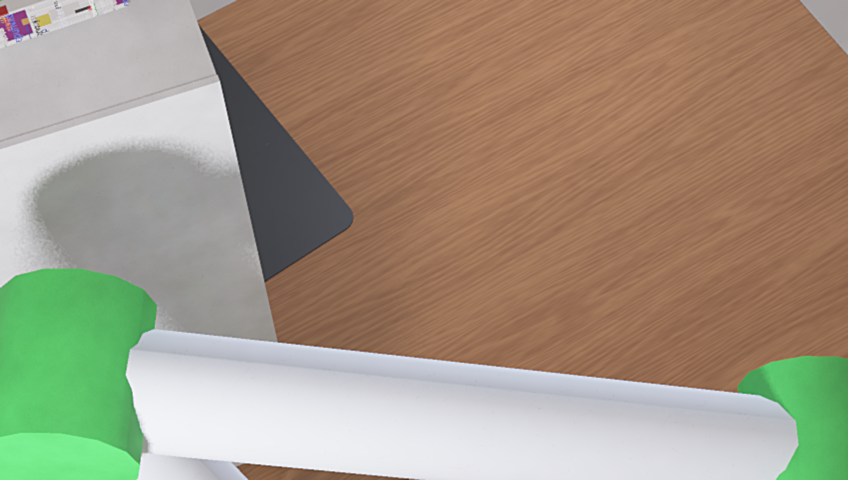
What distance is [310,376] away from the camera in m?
1.253

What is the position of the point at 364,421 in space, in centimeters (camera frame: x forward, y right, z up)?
(125.4, -3.9, -11.9)

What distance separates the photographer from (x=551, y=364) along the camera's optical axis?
6.255ft

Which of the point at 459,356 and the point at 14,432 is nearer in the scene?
the point at 14,432

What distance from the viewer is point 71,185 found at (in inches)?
53.12

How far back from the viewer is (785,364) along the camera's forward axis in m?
1.359

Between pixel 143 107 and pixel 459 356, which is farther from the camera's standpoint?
pixel 459 356

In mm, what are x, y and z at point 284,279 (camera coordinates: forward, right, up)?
(1961, -143, -40)

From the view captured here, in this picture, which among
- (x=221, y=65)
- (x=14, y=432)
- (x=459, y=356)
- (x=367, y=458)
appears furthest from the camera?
(x=221, y=65)

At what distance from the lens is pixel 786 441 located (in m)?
1.326

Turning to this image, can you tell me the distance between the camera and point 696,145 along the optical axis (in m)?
2.023

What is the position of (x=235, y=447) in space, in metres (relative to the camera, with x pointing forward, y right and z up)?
(1.247, -0.123, -0.135)

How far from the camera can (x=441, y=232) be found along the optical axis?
1.982 metres

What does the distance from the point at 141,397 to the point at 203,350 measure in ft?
0.173

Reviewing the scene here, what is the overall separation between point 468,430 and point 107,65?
35.1 centimetres

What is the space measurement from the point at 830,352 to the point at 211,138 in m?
0.799

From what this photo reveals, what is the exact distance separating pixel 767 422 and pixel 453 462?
0.226 meters

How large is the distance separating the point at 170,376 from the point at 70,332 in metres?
0.070

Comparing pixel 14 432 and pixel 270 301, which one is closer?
pixel 14 432

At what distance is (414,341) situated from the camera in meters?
1.923

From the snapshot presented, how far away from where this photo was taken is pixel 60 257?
1.425 meters

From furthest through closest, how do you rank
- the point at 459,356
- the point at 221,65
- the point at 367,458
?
the point at 221,65 > the point at 459,356 > the point at 367,458

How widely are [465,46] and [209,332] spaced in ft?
1.991
